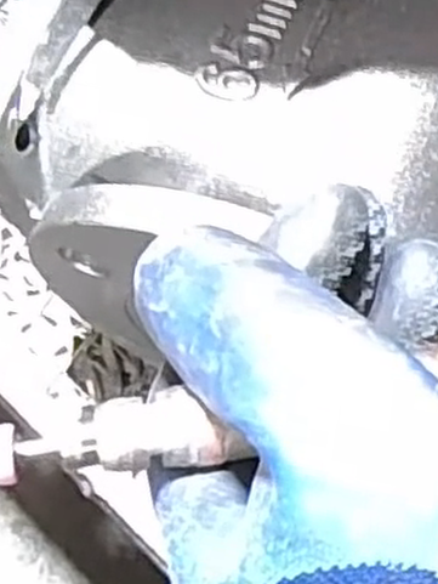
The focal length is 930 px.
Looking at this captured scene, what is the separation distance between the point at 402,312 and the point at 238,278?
0.211ft

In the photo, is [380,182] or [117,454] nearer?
[117,454]

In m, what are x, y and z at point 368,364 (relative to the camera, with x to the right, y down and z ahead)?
(0.025, 0.012, 0.160)

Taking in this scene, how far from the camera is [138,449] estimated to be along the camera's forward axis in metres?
0.184

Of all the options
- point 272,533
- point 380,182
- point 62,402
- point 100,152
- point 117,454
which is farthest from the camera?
point 62,402

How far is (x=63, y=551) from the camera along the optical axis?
59.7 centimetres

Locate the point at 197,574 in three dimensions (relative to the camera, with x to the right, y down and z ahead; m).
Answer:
(-0.004, 0.049, 0.175)

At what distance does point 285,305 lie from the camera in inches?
6.64

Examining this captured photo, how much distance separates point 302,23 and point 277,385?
18.4 centimetres

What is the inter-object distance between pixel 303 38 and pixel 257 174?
0.173 feet

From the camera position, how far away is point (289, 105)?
0.977 feet

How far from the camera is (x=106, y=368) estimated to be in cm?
42.6

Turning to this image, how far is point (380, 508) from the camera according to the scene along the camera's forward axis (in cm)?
15.0

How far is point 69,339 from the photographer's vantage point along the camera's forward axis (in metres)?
0.435

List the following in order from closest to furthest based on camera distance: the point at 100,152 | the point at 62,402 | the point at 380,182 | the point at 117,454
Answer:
the point at 117,454
the point at 380,182
the point at 100,152
the point at 62,402

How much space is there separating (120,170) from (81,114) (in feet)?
0.081

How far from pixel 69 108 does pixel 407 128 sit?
0.117m

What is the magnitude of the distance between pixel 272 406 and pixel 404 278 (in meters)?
0.081

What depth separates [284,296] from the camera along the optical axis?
0.170 meters

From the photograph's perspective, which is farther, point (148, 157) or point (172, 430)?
point (148, 157)

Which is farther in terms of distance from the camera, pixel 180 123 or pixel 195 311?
pixel 180 123

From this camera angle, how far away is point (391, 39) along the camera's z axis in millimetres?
304

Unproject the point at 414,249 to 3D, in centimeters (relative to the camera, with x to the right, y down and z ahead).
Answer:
(4.8, -1.1, 23.0)
